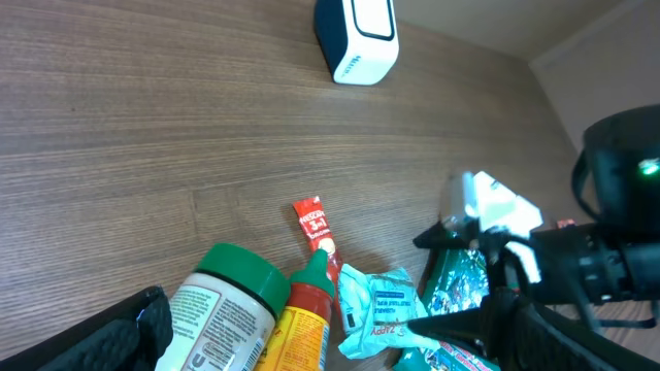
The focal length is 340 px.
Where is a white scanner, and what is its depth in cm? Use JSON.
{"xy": [356, 36], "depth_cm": 38.2}
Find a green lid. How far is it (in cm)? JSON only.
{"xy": [245, 274], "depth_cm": 20.6}
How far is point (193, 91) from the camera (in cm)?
31.1
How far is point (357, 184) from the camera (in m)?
0.38
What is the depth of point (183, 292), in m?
0.20
